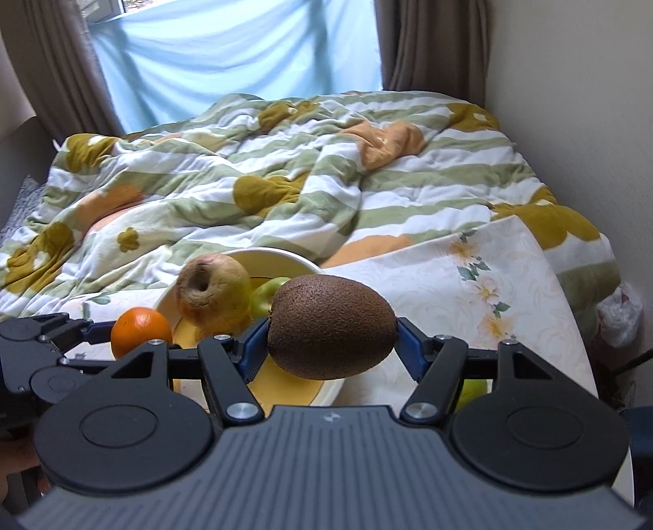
How wide does the kiwi at <332, 326> measure? -> 52 millimeters.
